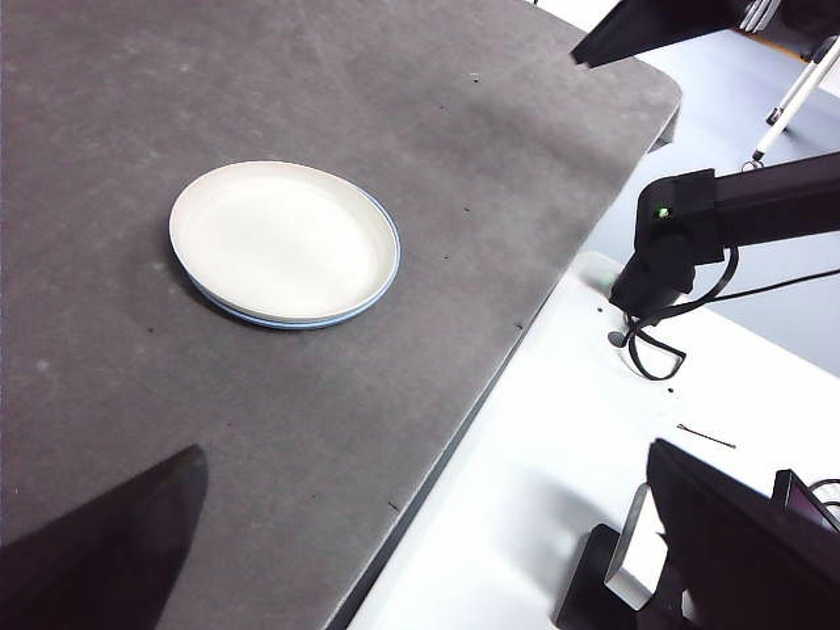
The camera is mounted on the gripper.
### From this vantage point, how far off is the black arm segment located at (x=735, y=217), in centimetres?
50.5 centimeters.

### Give a pixel on a desk, and its distance along the optical axis in centimetres.
(x=395, y=106), 75.6 centimeters

### Give a pixel on a white plate, and its distance along the optical axis in centimetres.
(x=282, y=236), 57.5 centimeters

